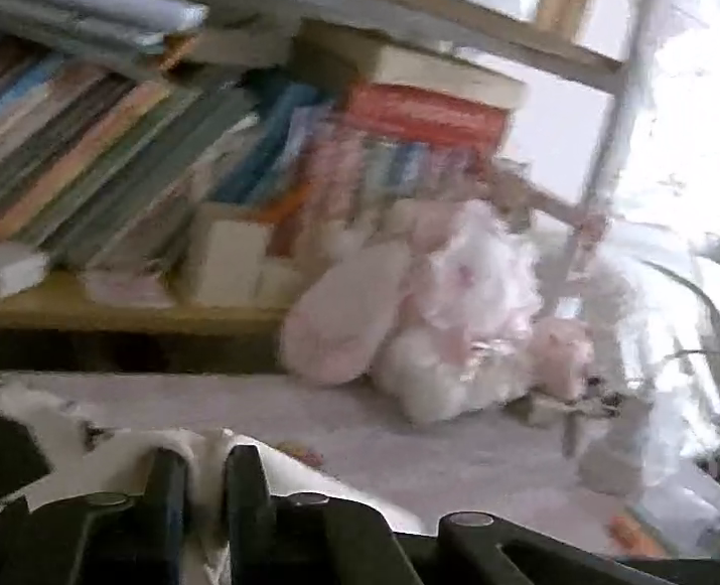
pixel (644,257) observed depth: 1171 millimeters.
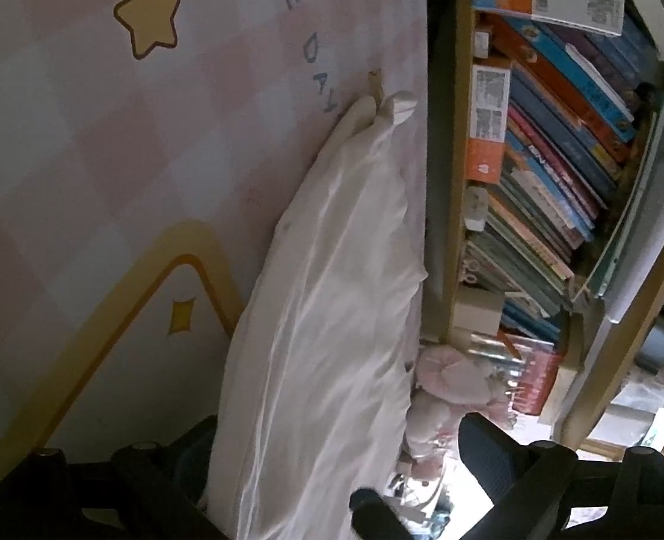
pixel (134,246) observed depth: 118 millimeters.
